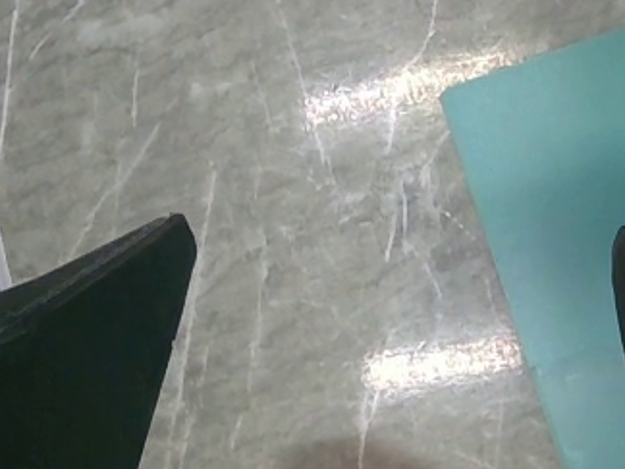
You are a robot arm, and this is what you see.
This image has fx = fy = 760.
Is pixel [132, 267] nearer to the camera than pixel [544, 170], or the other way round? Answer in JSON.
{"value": "pixel [132, 267]"}
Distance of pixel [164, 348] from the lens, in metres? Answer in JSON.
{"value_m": 0.148}
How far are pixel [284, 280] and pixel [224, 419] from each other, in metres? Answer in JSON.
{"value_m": 0.084}
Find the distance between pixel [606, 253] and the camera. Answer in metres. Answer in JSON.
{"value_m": 0.359}
